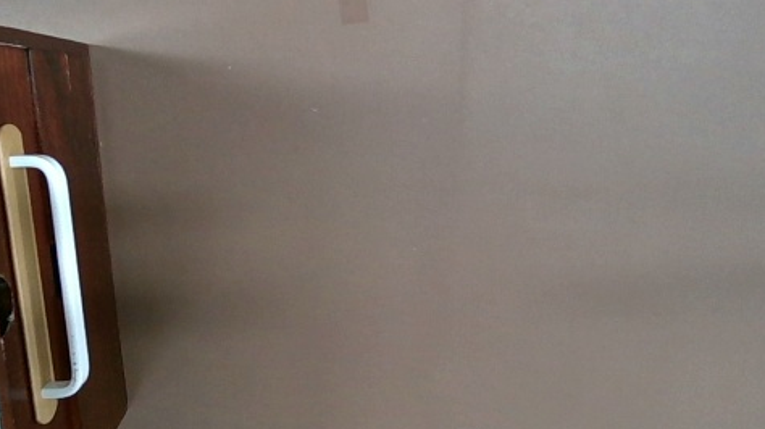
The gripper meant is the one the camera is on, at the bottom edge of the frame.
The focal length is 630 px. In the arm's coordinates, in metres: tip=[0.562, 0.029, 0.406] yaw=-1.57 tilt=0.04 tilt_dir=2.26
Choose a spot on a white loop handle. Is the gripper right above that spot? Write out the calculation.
White loop handle: pixel (55, 391)
Where the gripper would land: (312, 186)
Error right in the picture ≈ -0.175 m
Error up in the picture ≈ -0.119 m
Picture right, in the arm's axes = (cos(yaw), sin(yaw)) = (cos(-1.57), sin(-1.57)) = (0.001, -1.000)
Picture up, in the arm's axes = (-sin(yaw), cos(yaw)) = (1.000, 0.001)
Move = error right × picture right + error up × picture up = -0.175 × (0.001, -1.000) + (-0.119) × (1.000, 0.001) = (-0.119, 0.175) m
New position = tip + move = (0.562, 0.029) + (-0.119, 0.175) = (0.443, 0.204) m
Length of the move = √((-0.119)² + 0.175²) = 0.212 m
Lined up (within 0.02 m)? 0.212 ≥ 0.02, so no
